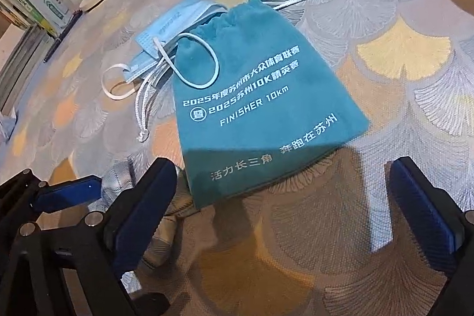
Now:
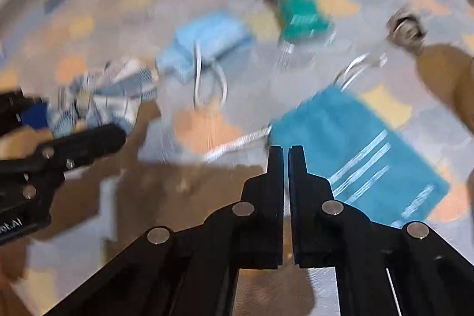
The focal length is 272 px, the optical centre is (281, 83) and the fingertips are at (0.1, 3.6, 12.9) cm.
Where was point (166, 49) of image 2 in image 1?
[137, 56]
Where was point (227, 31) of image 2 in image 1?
[193, 15]
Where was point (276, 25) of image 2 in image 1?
out of view
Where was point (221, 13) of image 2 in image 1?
out of view
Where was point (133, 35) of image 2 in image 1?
[113, 54]
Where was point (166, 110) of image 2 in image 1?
[145, 125]
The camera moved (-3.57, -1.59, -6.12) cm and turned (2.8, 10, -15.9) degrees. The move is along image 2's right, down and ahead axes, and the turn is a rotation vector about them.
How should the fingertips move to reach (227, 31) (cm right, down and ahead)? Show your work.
Same point in image 1: (193, 15)
Lens distortion: small
Without the rotation = (193, 15) rotated by (-2.8, -10, 15.9) degrees = (161, -5)
Shift in x = 161 − 227 = -66 px
Pixels from centre = 161 − 281 = -120 px
Depth = (focal length × move right − pixels from centre × move ahead) / shift = (272 × (-3.57) − (-120) × (-6.12)) / (-66) = (-971.04 − 734.4) / (-66) = -1705.44 / (-66) = 25.8 cm
Right of the camera ≈ -5.2 cm
Down from the camera ≈ -5.1 cm
Offset = (right, down, depth) − fingertips = (-5.2, -5.1, 25.8) − (0.1, 3.6, 12.9) = (-5.3, -8.7, 12.9) cm
Between the fingers? no
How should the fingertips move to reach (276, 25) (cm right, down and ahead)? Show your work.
Same point in image 1: out of view, so can't triangulate
Depth ≈ 28.6 cm
Right of the camera = (x − centre x) × depth / focal length = (276 − 281) × 28.6 / 272 = -0.5 cm
Down from the camera = (y − centre y) × depth / focal length = (25 − 83) × 28.6 / 272 = -6.1 cm
Offset = (right, down, depth) − fingertips = (-0.5, -6.1, 28.6) − (0.1, 3.6, 12.9) = (-0.6, -9.7, 15.7) cm
Between the fingers? no
